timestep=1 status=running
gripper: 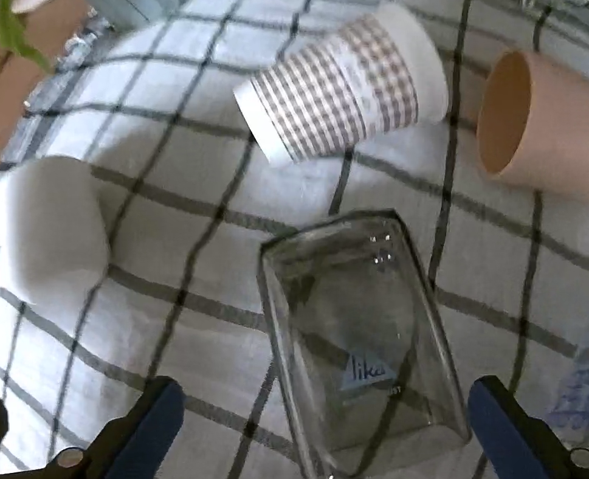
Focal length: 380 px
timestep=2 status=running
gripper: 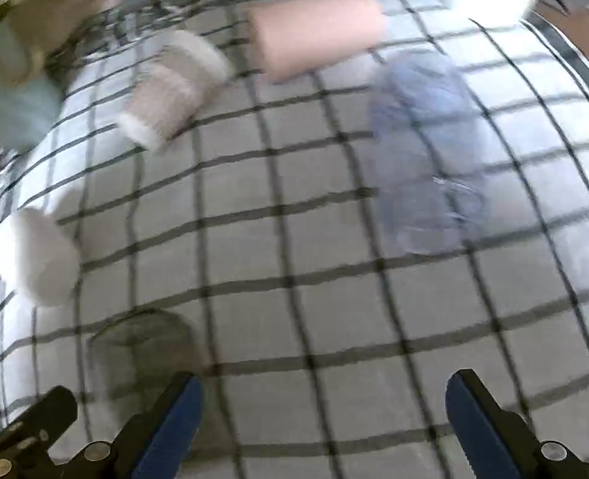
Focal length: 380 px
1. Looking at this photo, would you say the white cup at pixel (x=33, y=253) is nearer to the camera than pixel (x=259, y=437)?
no
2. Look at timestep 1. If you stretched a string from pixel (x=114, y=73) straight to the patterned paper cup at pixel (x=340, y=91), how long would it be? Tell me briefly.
Looks like 21.7 centimetres.
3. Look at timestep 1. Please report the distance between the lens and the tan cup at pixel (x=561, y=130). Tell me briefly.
13.1 centimetres.
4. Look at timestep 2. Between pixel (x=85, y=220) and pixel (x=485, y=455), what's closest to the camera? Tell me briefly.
Pixel (x=485, y=455) is in front.
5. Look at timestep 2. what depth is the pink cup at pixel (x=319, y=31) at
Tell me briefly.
It's roughly 26.7 centimetres from the lens.
